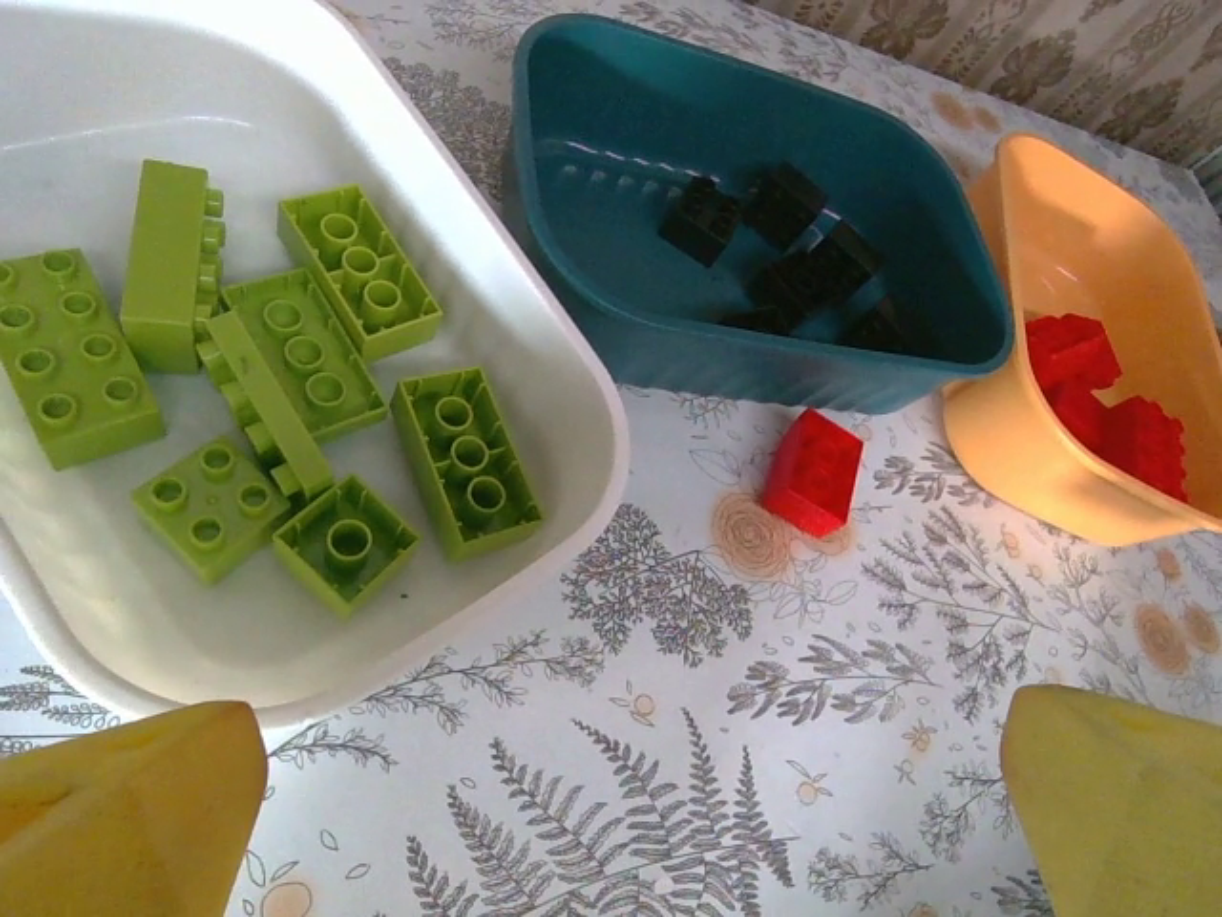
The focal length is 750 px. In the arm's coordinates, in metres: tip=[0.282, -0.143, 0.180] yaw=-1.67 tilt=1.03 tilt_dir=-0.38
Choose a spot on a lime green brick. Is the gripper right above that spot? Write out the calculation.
Lime green brick: at (86, 400)
Spot straight below the gripper: (407, 817)
Gap right in the image ≈ -0.111 m
Gap up in the image ≈ 0.107 m
Image right, in the arm's axes = (cos(yaw), sin(yaw)) = (cos(-1.67), sin(-1.67)) = (-0.099, -0.995)
Image up, in the arm's axes = (-sin(yaw), cos(yaw)) = (0.995, -0.099)
Move = gap right × image right + gap up × image up = -0.111 × (-0.099, -0.995) + 0.107 × (0.995, -0.099) = (0.117, 0.100) m
Goal = tip + move = (0.282, -0.143) + (0.117, 0.100) = (0.399, -0.043) m
Length of the move = √(0.117² + 0.100²) = 0.154 m
Lined up (within 0.02 m)? 0.154 ≥ 0.02, so no
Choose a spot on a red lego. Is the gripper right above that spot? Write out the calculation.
Red lego: at (812, 476)
Spot straight below the gripper: (407, 817)
Gap right in the image ≈ 0.149 m
Gap up in the image ≈ 0.134 m
Image right, in the arm's axes = (cos(yaw), sin(yaw)) = (cos(-1.67), sin(-1.67)) = (-0.099, -0.995)
Image up, in the arm's axes = (-sin(yaw), cos(yaw)) = (0.995, -0.099)
Move = gap right × image right + gap up × image up = 0.149 × (-0.099, -0.995) + 0.134 × (0.995, -0.099) = (0.119, -0.162) m
Goal = tip + move = (0.282, -0.143) + (0.119, -0.162) = (0.401, -0.305) m
Length of the move = √(0.119² + (-0.162)²) = 0.201 m
Lined up (within 0.02 m)? 0.201 ≥ 0.02, so no
